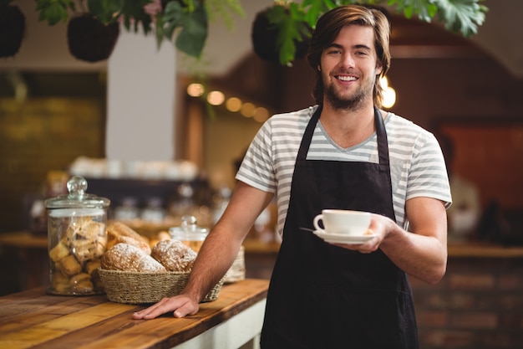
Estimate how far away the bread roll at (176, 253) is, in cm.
228.7
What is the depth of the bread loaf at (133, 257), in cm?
219.3
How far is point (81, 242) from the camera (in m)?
2.352
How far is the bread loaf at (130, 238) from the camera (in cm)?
245.3
